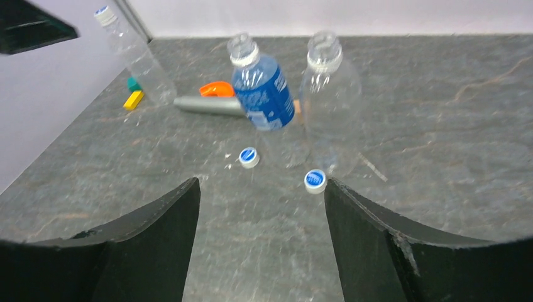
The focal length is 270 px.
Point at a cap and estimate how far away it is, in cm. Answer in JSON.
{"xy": [315, 182], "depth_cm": 37.7}
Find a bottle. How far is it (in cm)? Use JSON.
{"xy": [128, 45], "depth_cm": 50.6}
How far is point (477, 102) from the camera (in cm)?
39.7
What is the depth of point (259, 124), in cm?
33.9
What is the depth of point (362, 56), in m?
0.53
